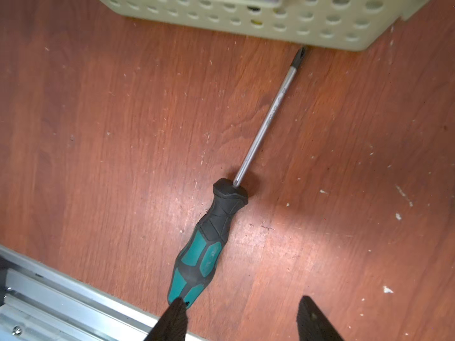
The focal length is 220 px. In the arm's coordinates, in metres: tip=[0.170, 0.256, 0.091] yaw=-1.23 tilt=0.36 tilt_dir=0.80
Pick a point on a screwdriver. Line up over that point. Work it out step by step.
Screwdriver: pixel (197, 257)
Where the gripper would land: (257, 234)
Error right in the image ≈ -0.041 m
Error up in the image ≈ -0.008 m
Image right, in the arm's axes = (cos(yaw), sin(yaw)) = (cos(-1.23), sin(-1.23)) = (0.334, -0.942)
Image up, in the arm's axes = (-sin(yaw), cos(yaw)) = (0.942, 0.334)
Move = error right · image right + error up · image up = -0.041 · (0.334, -0.942) + (-0.008) · (0.942, 0.334) = (-0.021, 0.036) m
New position = tip + move = (0.170, 0.256) + (-0.021, 0.036) = (0.149, 0.292) m
Distance to move = √((-0.021)² + 0.036²) = 0.042 m
Lined up before the move (within 0.02 m)? 0.042 ≥ 0.02, so no
